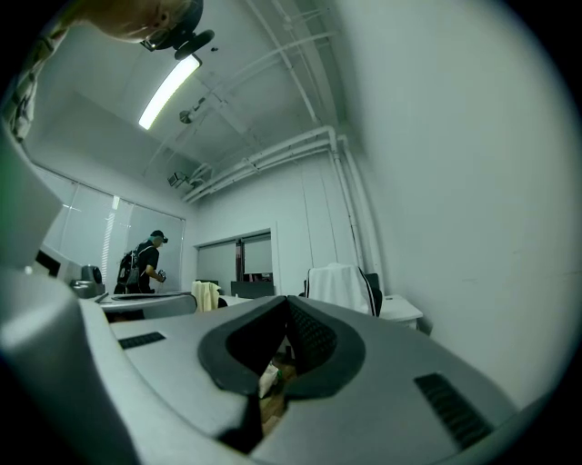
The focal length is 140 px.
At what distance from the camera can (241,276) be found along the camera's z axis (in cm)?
220.0

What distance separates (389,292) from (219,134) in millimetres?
3555

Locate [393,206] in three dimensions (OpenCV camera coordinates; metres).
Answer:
(1.035, -0.257, 1.215)

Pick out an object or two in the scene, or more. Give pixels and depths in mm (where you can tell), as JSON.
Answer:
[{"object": "person", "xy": [144, 263]}, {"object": "white garment", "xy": [337, 286], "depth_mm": 677}]

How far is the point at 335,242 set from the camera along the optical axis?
62.97 inches

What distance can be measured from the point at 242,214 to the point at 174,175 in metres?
1.859

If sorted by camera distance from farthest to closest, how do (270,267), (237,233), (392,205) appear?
(237,233)
(270,267)
(392,205)

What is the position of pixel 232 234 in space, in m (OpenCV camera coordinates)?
(-1.043, 0.055, 2.296)

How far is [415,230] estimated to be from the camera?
0.871m

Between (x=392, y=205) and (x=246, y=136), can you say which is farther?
(x=246, y=136)

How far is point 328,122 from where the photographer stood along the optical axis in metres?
1.800

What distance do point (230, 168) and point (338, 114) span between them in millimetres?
1991

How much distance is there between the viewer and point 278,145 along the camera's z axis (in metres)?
1.705

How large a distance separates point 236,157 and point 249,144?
36.0 cm

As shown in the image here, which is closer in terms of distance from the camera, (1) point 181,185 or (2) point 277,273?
(2) point 277,273

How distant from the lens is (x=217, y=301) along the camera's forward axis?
1.074 metres

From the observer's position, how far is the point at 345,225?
5.201ft

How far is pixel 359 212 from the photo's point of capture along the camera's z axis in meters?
1.546
